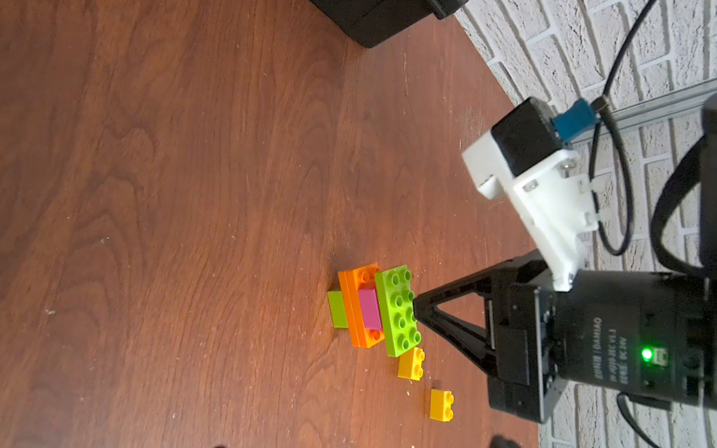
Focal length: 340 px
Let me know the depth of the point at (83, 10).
~22.0 cm

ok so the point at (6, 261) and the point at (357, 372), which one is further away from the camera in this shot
The point at (357, 372)

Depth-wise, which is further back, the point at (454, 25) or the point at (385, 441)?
The point at (454, 25)

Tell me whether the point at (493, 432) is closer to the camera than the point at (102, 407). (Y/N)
N

